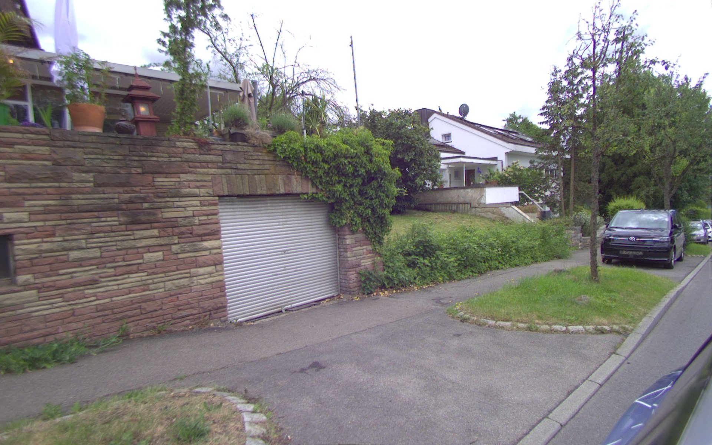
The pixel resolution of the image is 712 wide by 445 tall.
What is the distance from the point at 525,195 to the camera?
24027mm

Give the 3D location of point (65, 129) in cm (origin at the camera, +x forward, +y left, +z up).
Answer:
(488, 379, 114)

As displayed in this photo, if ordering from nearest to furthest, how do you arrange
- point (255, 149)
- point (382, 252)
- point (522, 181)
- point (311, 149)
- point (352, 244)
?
point (255, 149), point (311, 149), point (352, 244), point (382, 252), point (522, 181)

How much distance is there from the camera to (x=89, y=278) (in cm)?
438

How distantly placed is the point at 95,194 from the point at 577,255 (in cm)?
1568

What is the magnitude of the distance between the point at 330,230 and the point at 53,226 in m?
4.34

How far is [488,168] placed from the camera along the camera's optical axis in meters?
25.4

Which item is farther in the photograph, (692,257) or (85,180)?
(692,257)

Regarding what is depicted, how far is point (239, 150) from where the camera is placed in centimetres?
578

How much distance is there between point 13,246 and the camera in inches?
159

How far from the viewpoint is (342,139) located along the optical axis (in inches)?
285

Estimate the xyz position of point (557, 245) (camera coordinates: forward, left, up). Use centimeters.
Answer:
(1392, -781, -100)

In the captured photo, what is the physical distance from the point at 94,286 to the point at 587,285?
7656 millimetres

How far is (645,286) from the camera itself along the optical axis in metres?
7.14

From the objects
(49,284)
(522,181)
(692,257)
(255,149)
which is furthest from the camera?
(522,181)

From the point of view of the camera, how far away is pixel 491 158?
79.0 feet

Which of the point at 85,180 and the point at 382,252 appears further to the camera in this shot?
the point at 382,252

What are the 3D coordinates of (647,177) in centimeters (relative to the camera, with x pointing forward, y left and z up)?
(2865, -2304, 308)

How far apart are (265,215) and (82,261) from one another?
2.64 meters

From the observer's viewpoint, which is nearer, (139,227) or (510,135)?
(139,227)

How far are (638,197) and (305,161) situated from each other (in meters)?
29.4

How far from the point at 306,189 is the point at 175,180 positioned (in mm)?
2214

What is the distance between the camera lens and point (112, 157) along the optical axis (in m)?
4.60
